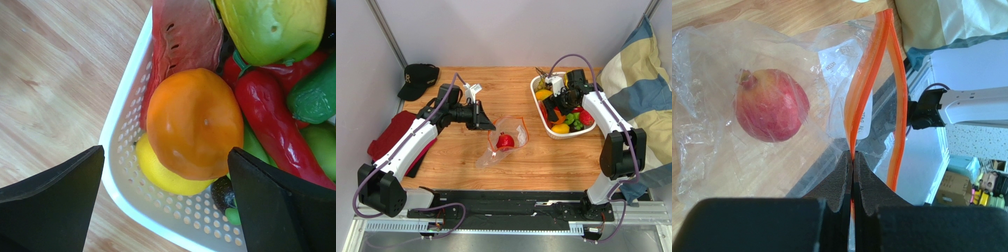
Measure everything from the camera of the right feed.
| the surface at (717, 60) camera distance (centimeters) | 29 |
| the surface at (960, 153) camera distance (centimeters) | 260 |
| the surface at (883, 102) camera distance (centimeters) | 57 |
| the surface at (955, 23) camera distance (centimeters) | 51 |
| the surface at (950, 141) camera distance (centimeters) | 256 |
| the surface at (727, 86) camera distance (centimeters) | 30 |
